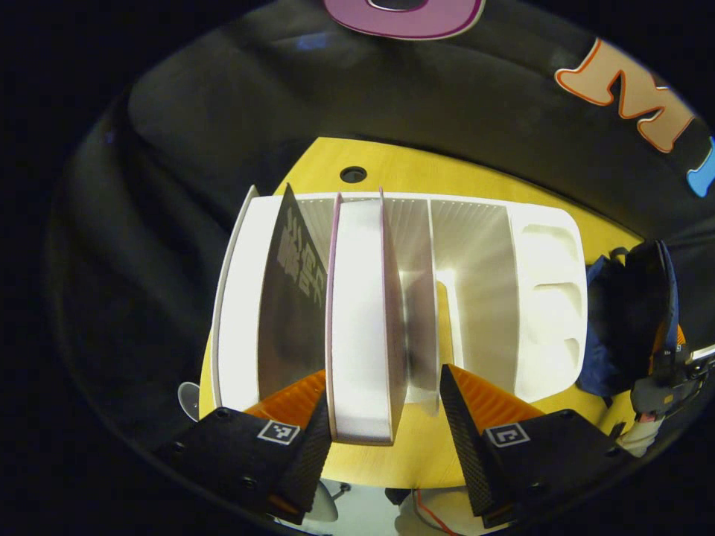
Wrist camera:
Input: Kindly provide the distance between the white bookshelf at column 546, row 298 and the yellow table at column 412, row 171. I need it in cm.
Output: 38.2cm
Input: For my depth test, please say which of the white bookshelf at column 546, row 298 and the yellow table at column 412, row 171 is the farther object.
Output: the yellow table
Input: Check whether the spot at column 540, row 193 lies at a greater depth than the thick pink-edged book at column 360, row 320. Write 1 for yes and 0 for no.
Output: 1
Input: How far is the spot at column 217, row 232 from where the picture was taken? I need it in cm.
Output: 59.7cm
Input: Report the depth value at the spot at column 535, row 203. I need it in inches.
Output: 16.1in
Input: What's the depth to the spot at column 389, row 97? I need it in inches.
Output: 12.5in
